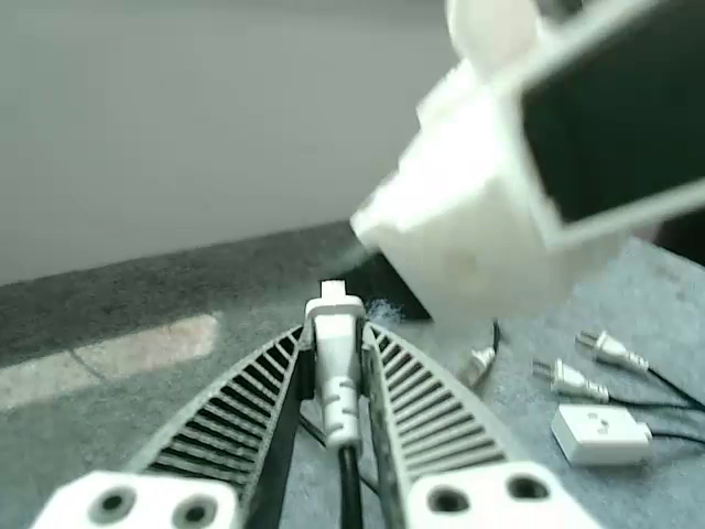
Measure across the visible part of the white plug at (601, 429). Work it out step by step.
Physical size ≈ 3.7 cm
Edges: (601, 406), (601, 464)
Size in the image = 464 − 406 = 58 px
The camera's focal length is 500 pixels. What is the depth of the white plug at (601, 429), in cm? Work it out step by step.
Depth = focal length × physical size ÷ size in the image = 500 × 3.7 ÷ 58 = 31.9 cm
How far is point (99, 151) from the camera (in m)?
0.385
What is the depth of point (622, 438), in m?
0.302
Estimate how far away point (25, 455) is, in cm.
27.7
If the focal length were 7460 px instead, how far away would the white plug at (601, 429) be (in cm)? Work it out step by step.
Depth = focal length × physical size ÷ size in the image = 7460 × 3.7 ÷ 58 = 475.9 cm
